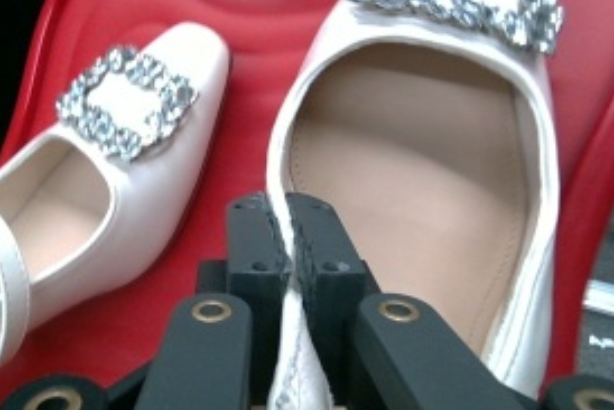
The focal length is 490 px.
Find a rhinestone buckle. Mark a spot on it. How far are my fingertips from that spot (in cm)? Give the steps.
Where the fingertips would meet: pixel (274, 236), depth ≈ 11.2 cm
Rhinestone buckle: pixel (124, 142), depth ≈ 17.5 cm
Forward = object depth − fingertip depth = 17.5 − 11.2 = 6.3 cm
Right of the fingertips ≈ -4.9 cm
Down from the fingertips ≈ -3.0 cm
Total distance = √(forward² + right² + down²) = √(6.3² + (-4.9)² + (-3.0)²) = 8.5 cm
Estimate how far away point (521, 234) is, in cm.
13.2
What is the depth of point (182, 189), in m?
0.190
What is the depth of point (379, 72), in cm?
16.0
